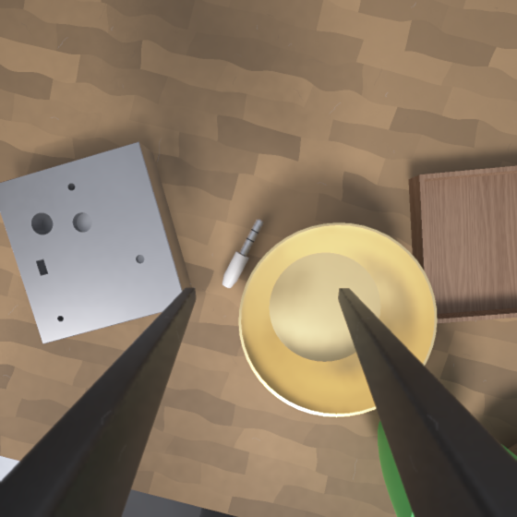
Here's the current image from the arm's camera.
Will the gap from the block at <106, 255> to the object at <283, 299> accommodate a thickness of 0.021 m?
yes
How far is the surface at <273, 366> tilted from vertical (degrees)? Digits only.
27
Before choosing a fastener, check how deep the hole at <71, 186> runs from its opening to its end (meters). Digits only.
0.006
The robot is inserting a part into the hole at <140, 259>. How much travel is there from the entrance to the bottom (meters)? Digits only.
0.003
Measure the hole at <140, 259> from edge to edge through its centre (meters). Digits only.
0.006
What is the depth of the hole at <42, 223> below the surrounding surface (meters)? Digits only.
0.010
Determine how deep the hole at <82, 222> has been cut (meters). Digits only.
0.004
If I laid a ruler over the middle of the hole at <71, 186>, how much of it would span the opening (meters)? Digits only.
0.005
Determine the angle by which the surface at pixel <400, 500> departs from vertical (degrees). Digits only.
2
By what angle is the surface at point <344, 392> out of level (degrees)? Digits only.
66
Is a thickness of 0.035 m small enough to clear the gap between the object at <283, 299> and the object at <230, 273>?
no
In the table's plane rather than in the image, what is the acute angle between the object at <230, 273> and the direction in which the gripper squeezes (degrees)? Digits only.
62
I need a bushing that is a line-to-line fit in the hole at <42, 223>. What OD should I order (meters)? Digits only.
0.016
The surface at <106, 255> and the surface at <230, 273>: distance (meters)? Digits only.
0.088
